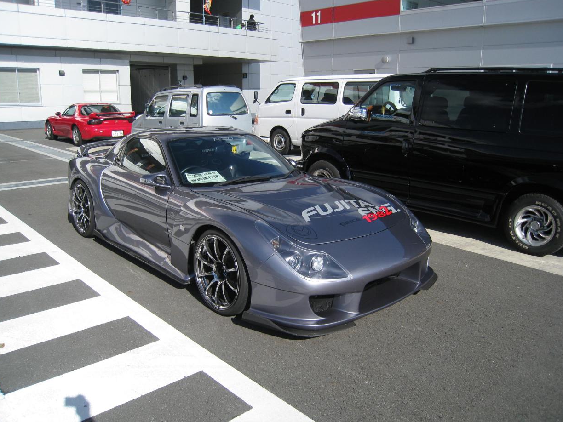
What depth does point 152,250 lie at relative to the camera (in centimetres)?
469

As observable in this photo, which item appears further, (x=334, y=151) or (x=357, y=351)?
(x=334, y=151)

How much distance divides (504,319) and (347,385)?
5.35 feet

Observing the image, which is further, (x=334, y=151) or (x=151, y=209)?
(x=334, y=151)

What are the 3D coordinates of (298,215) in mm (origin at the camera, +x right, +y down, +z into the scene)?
(134, 34, 3879)

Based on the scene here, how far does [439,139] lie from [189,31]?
25.2 metres

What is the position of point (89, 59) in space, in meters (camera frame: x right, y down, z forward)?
(-10.07, -7.94, 26.18)

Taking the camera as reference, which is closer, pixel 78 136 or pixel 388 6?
pixel 78 136

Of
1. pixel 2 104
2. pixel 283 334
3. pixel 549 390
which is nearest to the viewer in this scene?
pixel 549 390

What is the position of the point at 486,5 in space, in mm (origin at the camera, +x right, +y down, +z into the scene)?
(6964, -6964, 16868)

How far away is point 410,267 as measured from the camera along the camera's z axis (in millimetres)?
3939

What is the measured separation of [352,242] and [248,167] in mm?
1635

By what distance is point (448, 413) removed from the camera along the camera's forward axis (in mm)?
2803

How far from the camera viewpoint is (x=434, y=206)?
20.3ft

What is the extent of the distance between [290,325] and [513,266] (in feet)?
9.84

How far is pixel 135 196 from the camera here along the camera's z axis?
16.1 feet

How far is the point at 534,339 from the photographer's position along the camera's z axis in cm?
365

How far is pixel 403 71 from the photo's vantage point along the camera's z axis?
19939mm

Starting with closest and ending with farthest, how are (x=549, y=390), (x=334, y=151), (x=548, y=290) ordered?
1. (x=549, y=390)
2. (x=548, y=290)
3. (x=334, y=151)

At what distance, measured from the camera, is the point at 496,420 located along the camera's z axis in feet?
9.00

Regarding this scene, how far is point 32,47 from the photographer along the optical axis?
2402 centimetres

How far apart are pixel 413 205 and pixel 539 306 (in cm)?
239

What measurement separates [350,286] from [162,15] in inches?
1211
